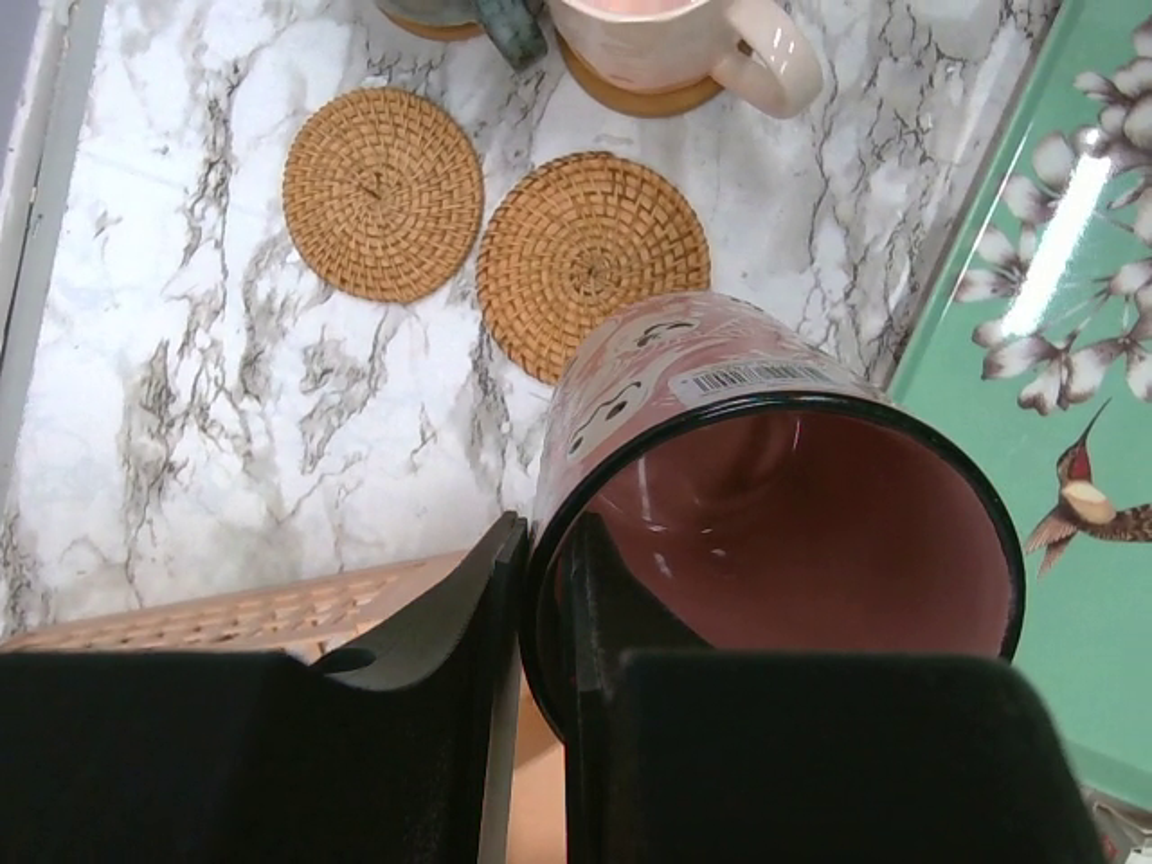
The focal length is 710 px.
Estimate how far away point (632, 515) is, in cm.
20.9
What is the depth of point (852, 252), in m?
0.311
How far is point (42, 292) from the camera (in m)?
0.372
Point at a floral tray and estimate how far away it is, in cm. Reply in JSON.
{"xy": [1026, 364], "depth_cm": 30.3}
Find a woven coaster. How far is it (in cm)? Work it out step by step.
Pixel: (382, 171)
Edges: (382, 89), (382, 299)
Size in the image = 299 - 89 = 210 px
Actual size ≈ 9.7 cm
Distance = focal length · actual size / size in the image = 710 · 9.7 / 210 = 32.8 cm
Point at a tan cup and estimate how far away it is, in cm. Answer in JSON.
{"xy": [650, 53], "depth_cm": 24.8}
